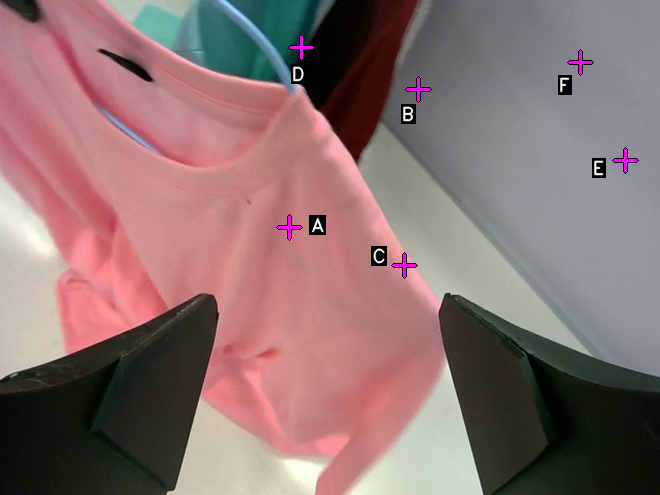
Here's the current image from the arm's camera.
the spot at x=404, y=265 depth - 18 cm
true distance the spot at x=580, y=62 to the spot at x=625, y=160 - 14 cm
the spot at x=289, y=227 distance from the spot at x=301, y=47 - 50 cm
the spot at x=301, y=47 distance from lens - 62 cm
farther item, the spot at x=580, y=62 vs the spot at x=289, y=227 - the spot at x=580, y=62
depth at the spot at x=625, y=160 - 51 cm
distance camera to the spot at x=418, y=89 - 69 cm
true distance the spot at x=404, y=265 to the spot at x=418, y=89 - 59 cm
